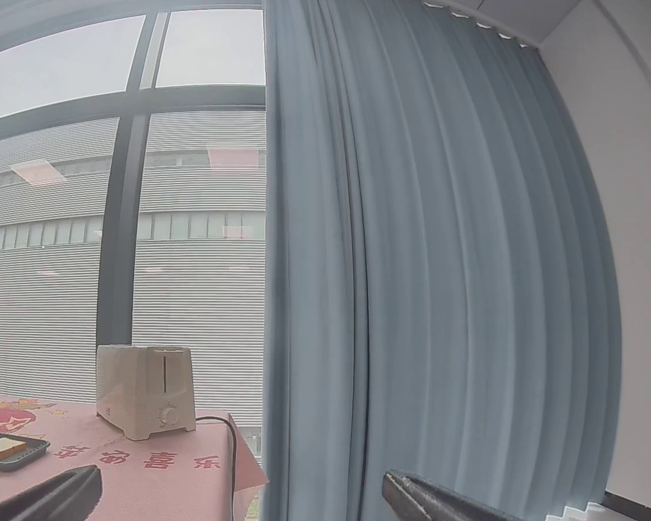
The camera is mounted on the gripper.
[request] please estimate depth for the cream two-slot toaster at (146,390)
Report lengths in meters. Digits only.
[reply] 0.202
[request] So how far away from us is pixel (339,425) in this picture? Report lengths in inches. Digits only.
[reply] 15.8
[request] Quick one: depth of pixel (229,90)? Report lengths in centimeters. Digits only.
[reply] 77.1
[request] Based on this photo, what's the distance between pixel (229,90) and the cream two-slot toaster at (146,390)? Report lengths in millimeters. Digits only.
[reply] 813
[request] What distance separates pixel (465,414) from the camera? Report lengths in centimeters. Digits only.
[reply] 50.7
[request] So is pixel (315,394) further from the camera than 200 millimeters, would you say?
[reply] Yes
